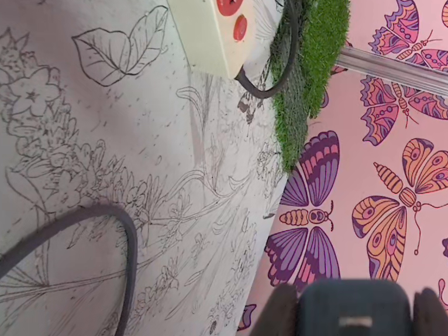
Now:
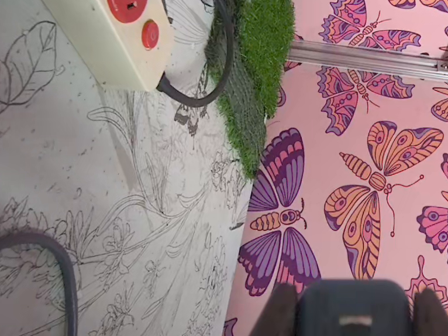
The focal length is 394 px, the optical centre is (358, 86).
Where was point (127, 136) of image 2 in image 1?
[201, 116]
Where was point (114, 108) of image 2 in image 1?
[196, 89]
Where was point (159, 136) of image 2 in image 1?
[224, 119]
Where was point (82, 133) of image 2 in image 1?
[170, 107]
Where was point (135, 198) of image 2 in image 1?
[197, 173]
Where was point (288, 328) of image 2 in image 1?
on the gripper
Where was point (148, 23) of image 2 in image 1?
[240, 18]
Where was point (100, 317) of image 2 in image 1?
[156, 276]
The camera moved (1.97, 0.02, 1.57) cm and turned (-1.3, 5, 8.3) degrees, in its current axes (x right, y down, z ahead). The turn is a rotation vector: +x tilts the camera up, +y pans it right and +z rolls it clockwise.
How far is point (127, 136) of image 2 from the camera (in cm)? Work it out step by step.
In image 1: (201, 116)
Lens distortion: small
Corrected for the turn = (201, 116) rotated by (1.3, -5, -8.3) degrees = (166, 134)
Disparity in x = 166 − 127 = 39 px
Pixels from centre = 166 − 358 = -192 px
Depth = (focal length × move right − pixels from centre × move ahead) / disparity = (394 × 1.97 − (-192) × 1.57) / 39 = (776.18 − (-301.44)) / 39 = 1077.62 / 39 = 27.6 cm
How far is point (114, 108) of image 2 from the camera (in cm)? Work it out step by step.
In image 1: (196, 89)
Lens distortion: small
Corrected for the turn = (196, 89) rotated by (1.3, -5, -8.3) degrees = (156, 107)
Disparity in x = 156 − 114 = 42 px
Pixels from centre = 156 − 358 = -202 px
Depth = (focal length × move right − pixels from centre × move ahead) / disparity = (394 × 1.97 − (-202) × 1.57) / 42 = (776.18 − (-317.14)) / 42 = 1093.32 / 42 = 26.0 cm
